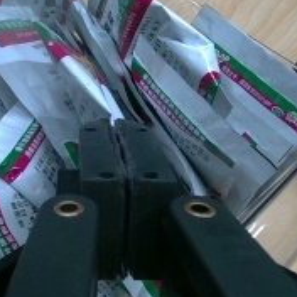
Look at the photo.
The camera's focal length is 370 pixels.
| direct distance the point at 281,68–the packets @ 73,80 | 8 centimetres |
| the packets @ 73,80 distance from viewpoint | 14 centimetres |
| camera depth of the point at 157,125 | 15 centimetres |
| the point at 179,129 z-depth | 14 centimetres |
